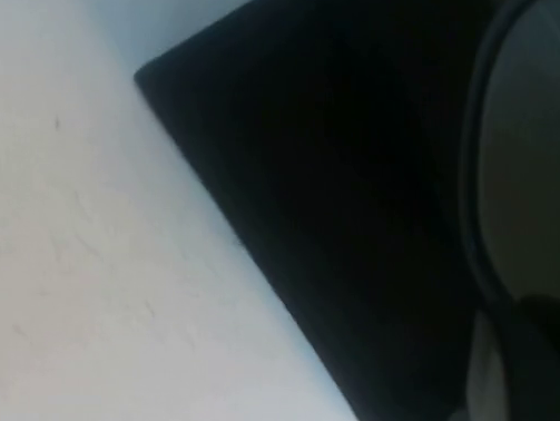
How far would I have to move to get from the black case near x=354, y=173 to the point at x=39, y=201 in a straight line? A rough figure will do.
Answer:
114 mm
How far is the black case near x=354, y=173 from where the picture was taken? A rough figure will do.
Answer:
237 mm
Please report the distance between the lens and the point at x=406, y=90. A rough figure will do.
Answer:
232 mm
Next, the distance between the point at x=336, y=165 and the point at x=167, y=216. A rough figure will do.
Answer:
65 mm
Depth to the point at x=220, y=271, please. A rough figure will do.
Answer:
252 mm
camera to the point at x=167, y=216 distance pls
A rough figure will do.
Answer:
248 mm
